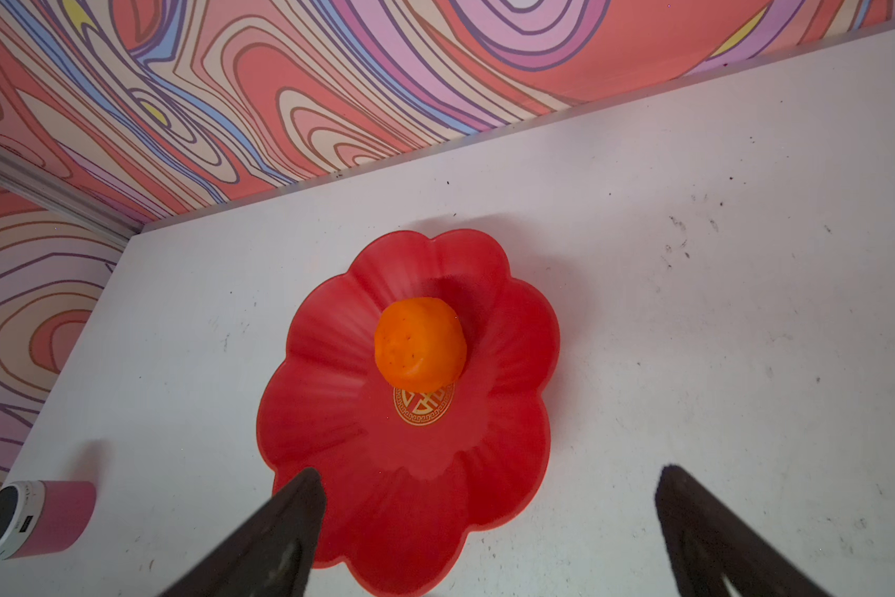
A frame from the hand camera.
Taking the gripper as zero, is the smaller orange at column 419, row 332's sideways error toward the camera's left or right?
left
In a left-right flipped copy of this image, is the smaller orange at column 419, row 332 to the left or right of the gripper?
right
